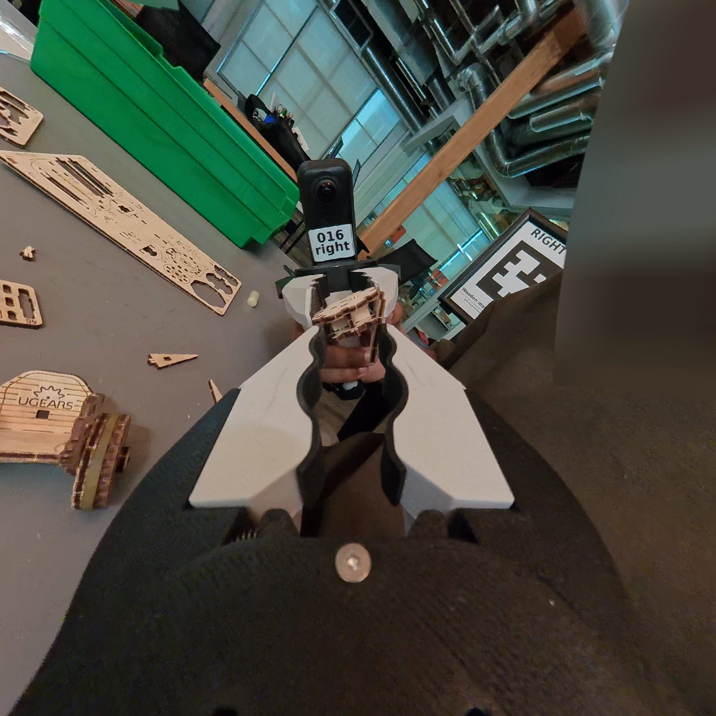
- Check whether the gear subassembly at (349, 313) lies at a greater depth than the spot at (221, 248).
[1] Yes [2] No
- 2
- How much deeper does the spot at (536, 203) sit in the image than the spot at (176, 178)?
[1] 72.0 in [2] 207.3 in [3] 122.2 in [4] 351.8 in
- 3
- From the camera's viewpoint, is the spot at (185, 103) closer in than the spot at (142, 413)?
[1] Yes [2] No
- 2
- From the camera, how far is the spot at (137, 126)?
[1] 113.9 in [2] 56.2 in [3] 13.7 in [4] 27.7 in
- 3
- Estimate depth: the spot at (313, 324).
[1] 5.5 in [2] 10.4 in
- 1
